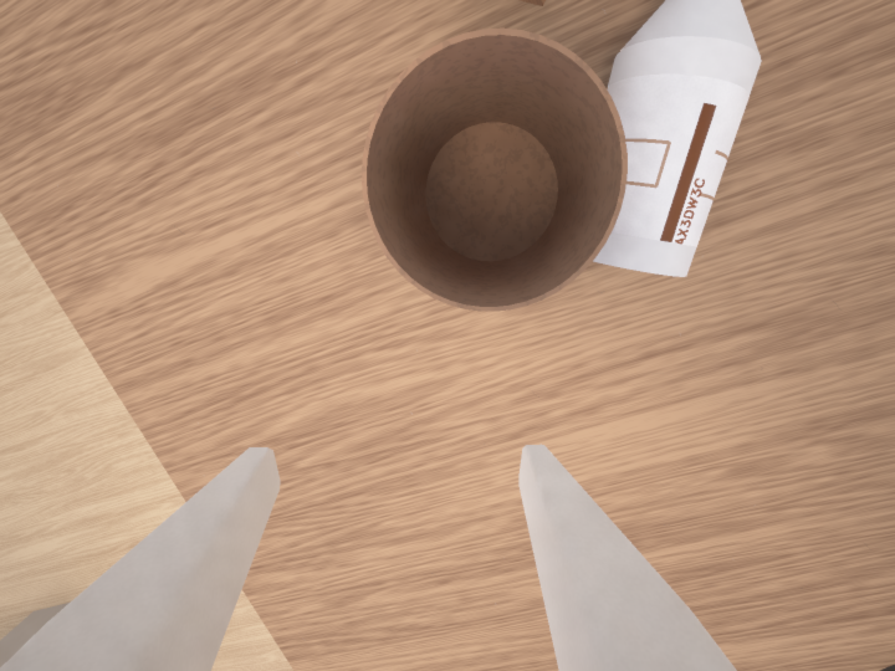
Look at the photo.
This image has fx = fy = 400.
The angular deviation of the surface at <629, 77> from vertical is 31 deg.
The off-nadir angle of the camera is 18 deg.
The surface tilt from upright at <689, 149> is 85 deg.
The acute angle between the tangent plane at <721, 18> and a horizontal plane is 34 deg.
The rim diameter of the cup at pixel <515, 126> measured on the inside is 3.1in.
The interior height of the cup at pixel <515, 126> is 4.6in.
